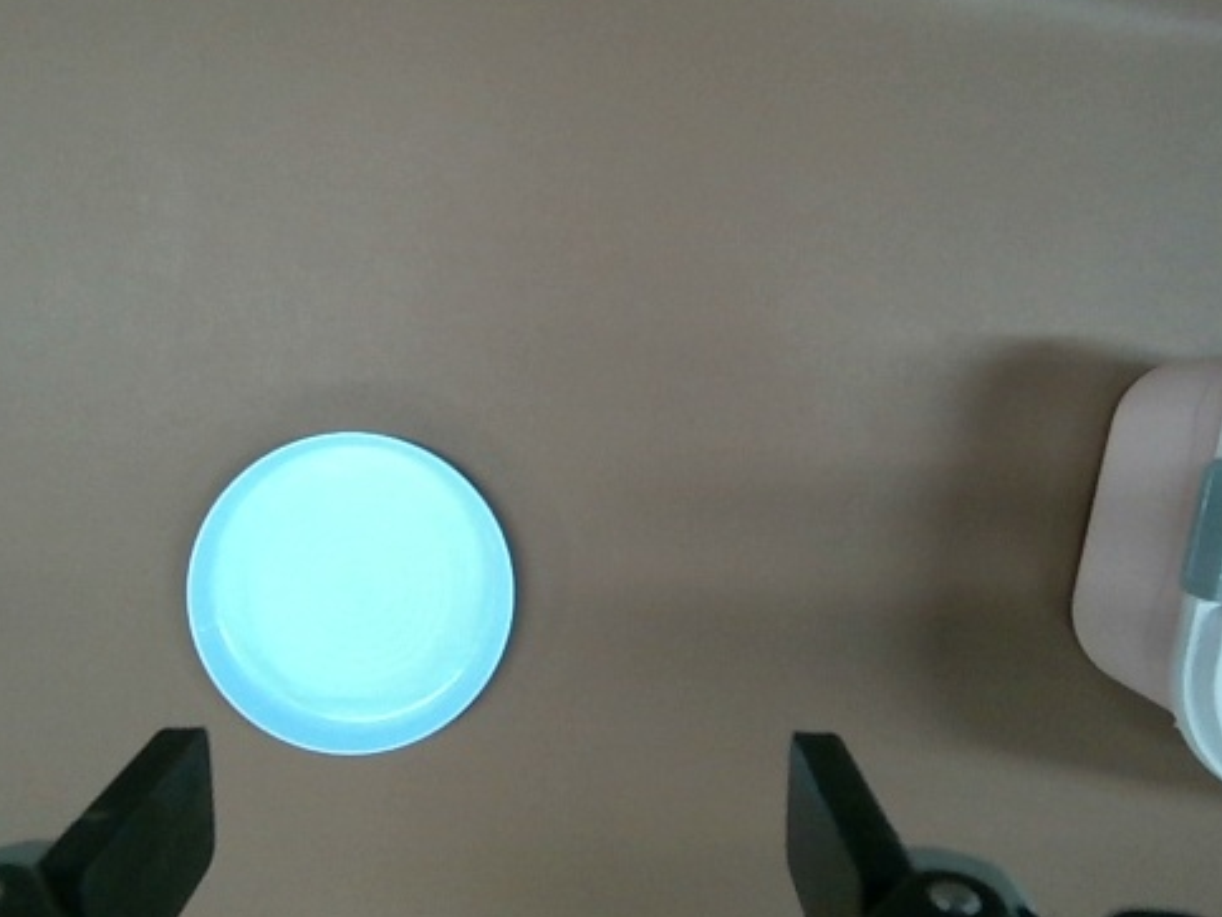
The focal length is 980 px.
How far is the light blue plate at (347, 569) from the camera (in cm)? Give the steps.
Physical size: about 18.6 cm
Edge pixels: (237, 479), (465, 708)
Size in pixels = sqrt((465 - 237)^2 + (708 - 479)^2) = 323 px
Depth = focal length * physical size / size in pixels = 980 * 18.6 / 323 = 56.4 cm
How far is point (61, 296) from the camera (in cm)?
56.7
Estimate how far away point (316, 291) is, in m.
0.57
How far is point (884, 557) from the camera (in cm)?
59.3
